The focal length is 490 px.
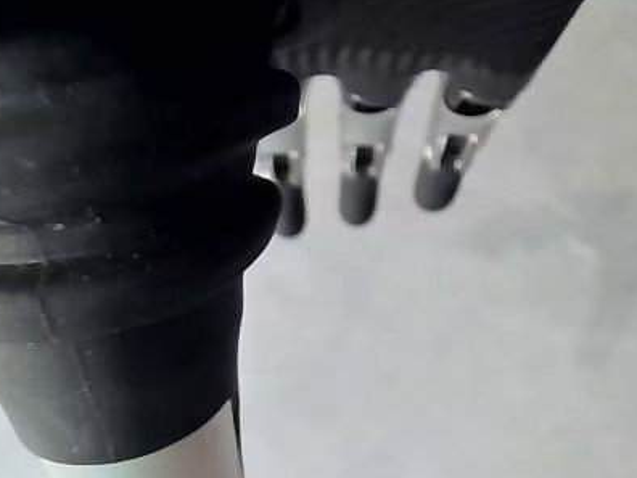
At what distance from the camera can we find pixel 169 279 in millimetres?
63

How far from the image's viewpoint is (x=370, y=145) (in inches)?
8.07

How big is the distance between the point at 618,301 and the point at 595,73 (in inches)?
8.48

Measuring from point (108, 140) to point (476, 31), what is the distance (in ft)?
0.229

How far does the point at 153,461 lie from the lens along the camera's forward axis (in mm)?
80

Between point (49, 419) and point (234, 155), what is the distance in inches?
1.94

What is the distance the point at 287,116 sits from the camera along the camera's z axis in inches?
2.83

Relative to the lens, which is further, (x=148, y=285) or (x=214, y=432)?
(x=214, y=432)

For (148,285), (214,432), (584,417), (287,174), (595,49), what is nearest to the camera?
(148,285)

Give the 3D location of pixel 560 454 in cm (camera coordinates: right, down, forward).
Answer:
(17.5, 15.6, 34.1)

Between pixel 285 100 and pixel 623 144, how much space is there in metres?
0.461

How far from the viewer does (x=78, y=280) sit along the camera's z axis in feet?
0.199

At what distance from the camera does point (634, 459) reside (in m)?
0.345

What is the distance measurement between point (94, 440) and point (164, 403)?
1.2cm

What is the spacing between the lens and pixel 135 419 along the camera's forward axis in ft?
0.246

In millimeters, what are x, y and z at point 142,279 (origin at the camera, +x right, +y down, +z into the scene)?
(-22, 5, 62)

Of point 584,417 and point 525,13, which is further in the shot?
point 584,417

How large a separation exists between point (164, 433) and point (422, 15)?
83mm

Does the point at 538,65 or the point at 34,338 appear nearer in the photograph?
the point at 34,338

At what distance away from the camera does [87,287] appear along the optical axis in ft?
0.199

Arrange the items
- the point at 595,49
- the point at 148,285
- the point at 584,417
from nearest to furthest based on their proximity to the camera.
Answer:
the point at 148,285 → the point at 584,417 → the point at 595,49

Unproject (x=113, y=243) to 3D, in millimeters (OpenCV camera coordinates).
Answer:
(-25, 1, 60)

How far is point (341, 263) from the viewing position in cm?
37.0
